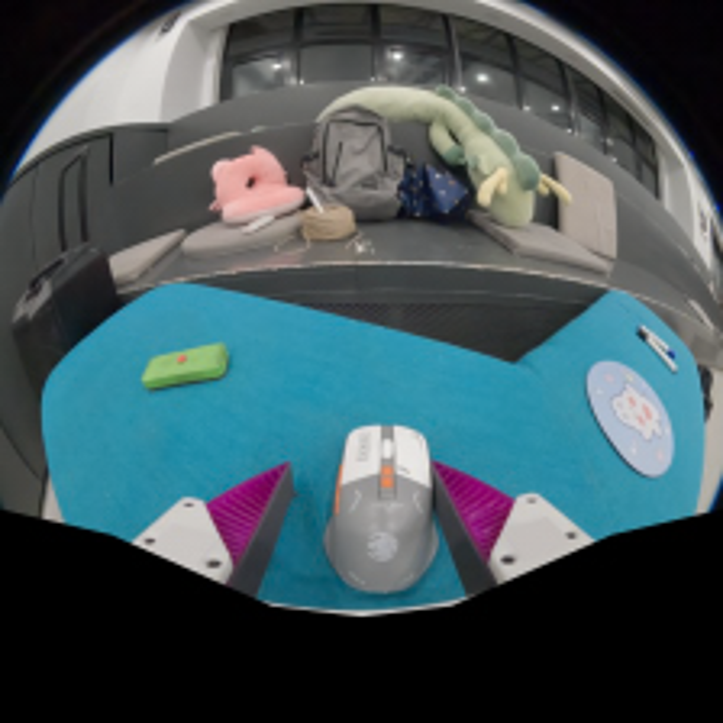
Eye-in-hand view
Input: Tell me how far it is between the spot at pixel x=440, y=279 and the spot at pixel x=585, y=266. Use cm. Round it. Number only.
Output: 58
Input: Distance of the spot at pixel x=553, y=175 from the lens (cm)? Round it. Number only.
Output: 83
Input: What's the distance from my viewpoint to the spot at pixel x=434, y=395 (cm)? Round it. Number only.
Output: 27
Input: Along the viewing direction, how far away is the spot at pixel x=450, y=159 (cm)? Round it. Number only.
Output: 79
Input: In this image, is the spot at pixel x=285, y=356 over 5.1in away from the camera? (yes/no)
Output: Yes
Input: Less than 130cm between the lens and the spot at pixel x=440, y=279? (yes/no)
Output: Yes
